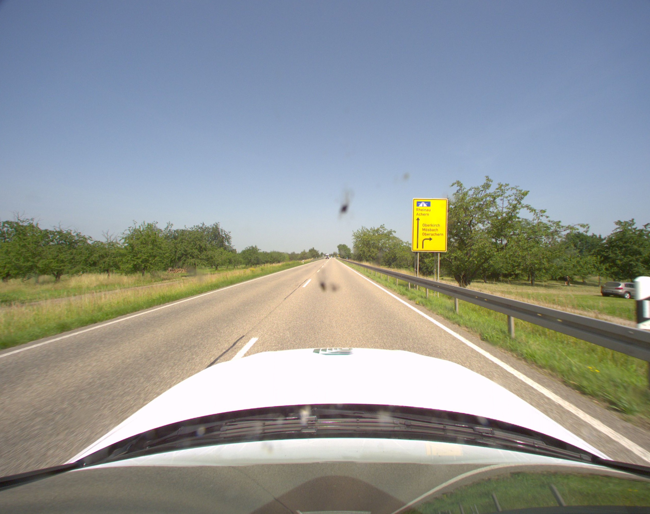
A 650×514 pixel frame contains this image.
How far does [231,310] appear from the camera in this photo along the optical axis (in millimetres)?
7113

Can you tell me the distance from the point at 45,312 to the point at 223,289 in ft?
18.4

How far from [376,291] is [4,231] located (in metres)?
52.3

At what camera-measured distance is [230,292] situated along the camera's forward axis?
1066cm

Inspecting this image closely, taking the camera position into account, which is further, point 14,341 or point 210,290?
point 210,290

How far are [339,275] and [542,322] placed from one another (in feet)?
54.7

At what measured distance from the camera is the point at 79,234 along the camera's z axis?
117 feet

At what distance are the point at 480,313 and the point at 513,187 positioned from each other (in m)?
8.88

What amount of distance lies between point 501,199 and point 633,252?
3818 cm

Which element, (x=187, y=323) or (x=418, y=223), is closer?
(x=187, y=323)

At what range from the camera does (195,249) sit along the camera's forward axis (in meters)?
39.3

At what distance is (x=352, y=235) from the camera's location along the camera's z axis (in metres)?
58.2

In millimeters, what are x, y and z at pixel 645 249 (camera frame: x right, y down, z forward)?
(41286, -789, 31762)

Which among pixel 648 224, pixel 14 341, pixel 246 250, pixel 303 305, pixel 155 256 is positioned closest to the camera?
pixel 14 341

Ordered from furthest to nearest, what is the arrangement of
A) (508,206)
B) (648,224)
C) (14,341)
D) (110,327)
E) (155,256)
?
(648,224) → (155,256) → (508,206) → (110,327) → (14,341)

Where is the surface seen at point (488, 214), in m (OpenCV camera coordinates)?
(9.74, -2.47, 14.89)

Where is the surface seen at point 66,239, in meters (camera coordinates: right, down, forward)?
(-37.32, -2.30, 34.50)

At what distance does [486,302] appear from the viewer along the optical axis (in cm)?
511

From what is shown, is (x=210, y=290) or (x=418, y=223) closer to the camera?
(x=210, y=290)

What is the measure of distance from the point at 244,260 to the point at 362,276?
162 feet

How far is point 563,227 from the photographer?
397 inches

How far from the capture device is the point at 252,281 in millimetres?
15298

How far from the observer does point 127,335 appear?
486 cm
